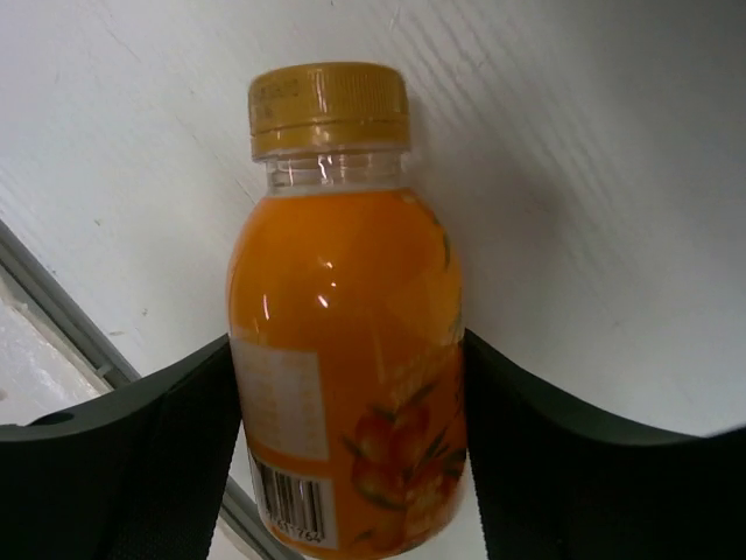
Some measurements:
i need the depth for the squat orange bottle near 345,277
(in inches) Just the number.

3.7

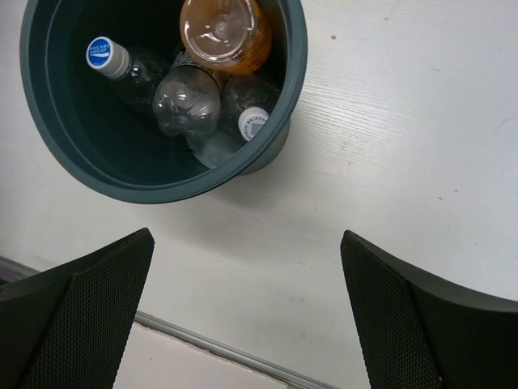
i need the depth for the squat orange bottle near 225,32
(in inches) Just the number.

9.6

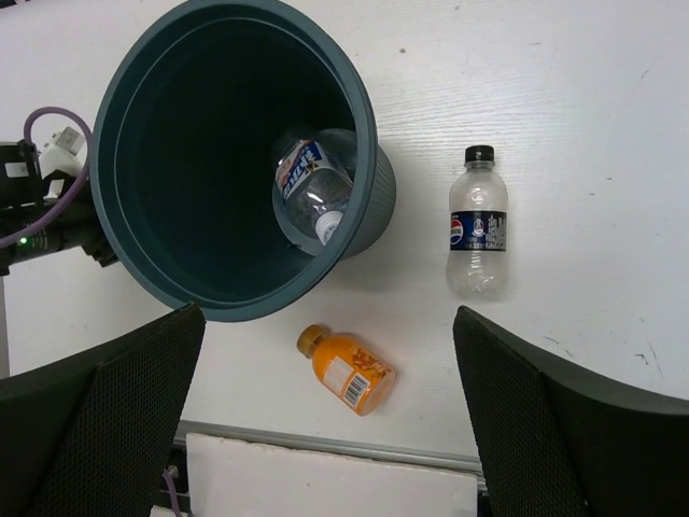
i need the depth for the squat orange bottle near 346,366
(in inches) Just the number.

18.5

